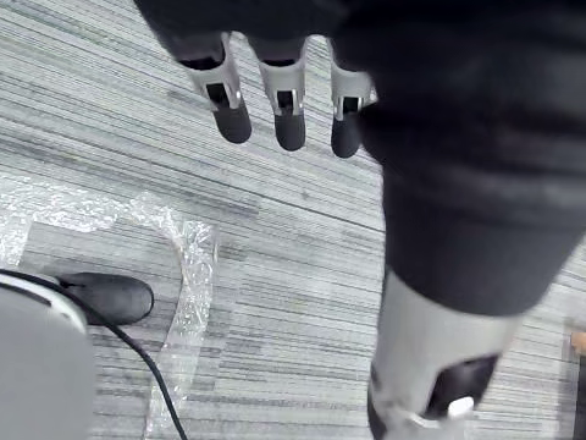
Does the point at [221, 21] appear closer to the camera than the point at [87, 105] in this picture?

yes

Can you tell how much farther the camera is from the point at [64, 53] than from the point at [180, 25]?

45.3cm behind.

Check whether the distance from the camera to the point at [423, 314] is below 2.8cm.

no

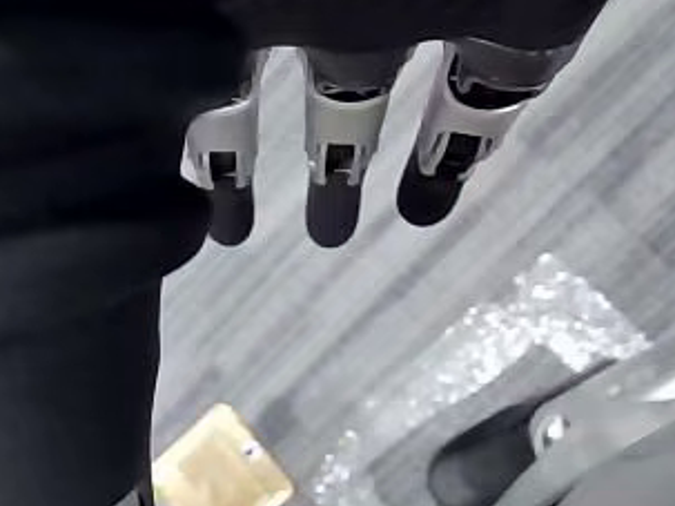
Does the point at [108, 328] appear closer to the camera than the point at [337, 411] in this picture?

yes

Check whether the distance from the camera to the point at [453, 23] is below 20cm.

yes

